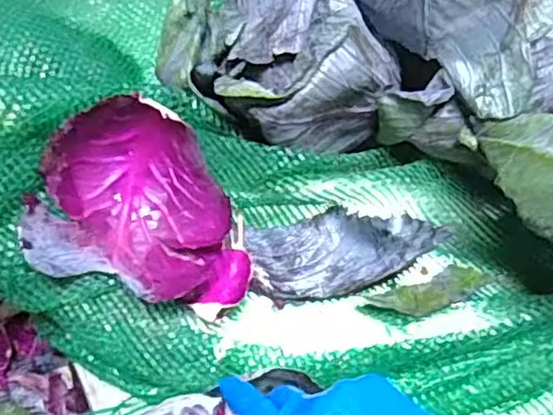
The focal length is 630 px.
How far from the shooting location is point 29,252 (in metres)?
0.388

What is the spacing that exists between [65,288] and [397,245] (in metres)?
0.223

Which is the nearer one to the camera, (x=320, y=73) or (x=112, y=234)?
(x=320, y=73)

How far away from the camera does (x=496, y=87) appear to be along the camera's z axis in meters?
0.394

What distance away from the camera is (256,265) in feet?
1.508

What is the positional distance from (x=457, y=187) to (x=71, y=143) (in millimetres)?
274

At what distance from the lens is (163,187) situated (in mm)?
457

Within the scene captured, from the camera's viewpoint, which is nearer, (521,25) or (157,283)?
(521,25)

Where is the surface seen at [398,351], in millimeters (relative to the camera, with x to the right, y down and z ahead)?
(80, 94, 419)

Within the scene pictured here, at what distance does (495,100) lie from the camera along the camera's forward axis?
39.2 cm

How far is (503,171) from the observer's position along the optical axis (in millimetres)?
387

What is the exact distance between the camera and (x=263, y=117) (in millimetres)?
402

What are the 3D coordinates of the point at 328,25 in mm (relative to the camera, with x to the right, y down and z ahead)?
(32, -113, 387)

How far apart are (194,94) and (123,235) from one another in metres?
0.111

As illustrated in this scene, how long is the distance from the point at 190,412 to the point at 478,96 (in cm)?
25.8

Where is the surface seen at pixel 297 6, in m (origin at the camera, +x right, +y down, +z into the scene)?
(0.014, -0.129, 0.401)

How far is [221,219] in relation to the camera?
1.437 feet

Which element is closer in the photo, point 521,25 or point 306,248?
point 521,25

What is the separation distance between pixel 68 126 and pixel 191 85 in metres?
0.087

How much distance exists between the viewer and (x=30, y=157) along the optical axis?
1.314ft

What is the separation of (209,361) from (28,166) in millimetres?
174
